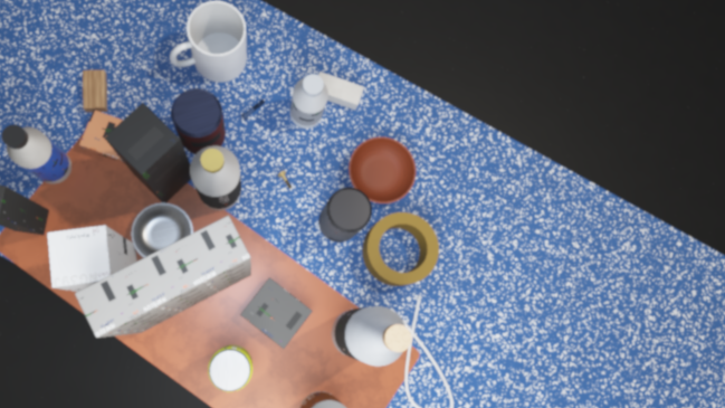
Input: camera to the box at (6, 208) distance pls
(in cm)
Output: 78
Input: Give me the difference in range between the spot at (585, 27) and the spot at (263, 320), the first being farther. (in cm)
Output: 128
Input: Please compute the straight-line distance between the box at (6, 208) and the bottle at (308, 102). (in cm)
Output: 44
